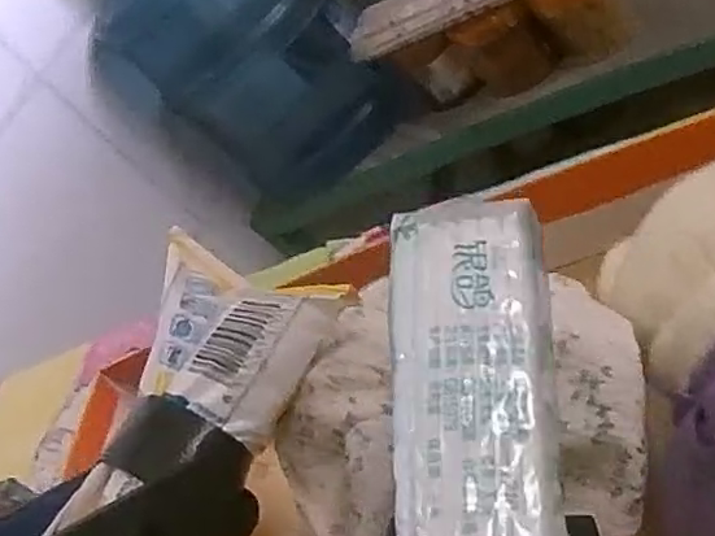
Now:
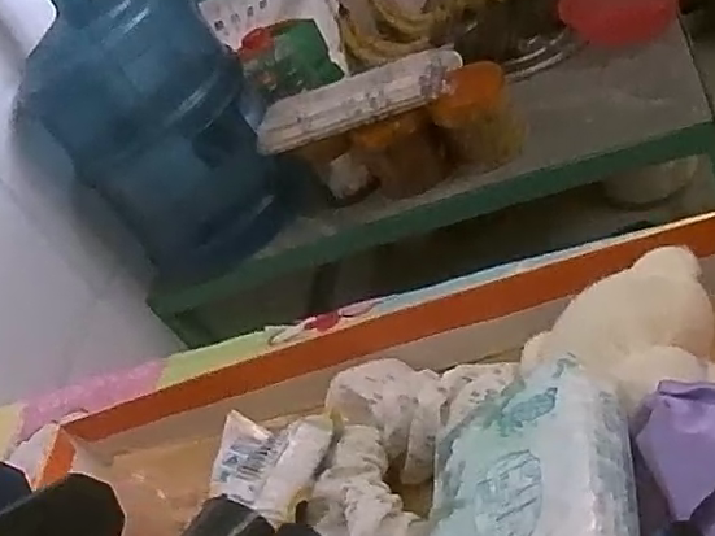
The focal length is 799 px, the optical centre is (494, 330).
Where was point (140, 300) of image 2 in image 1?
[244, 223]
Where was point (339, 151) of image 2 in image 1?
[436, 51]
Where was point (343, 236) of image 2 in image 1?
[450, 140]
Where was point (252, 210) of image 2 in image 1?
[351, 121]
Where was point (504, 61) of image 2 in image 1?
out of view
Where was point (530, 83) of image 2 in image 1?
out of view
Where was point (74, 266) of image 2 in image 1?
[169, 195]
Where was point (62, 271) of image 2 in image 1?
[157, 201]
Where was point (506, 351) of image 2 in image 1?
[592, 254]
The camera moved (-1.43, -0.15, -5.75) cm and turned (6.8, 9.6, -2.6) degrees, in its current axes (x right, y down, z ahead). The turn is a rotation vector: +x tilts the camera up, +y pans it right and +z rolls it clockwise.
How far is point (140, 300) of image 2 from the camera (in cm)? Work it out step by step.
Same point in image 1: (244, 223)
Lens distortion: too large to triangulate
Depth by eye ≈ 106.7 cm
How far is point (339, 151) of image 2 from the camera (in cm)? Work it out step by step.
Same point in image 1: (436, 51)
Lens distortion: too large to triangulate
Depth by eye ≈ 95.4 cm
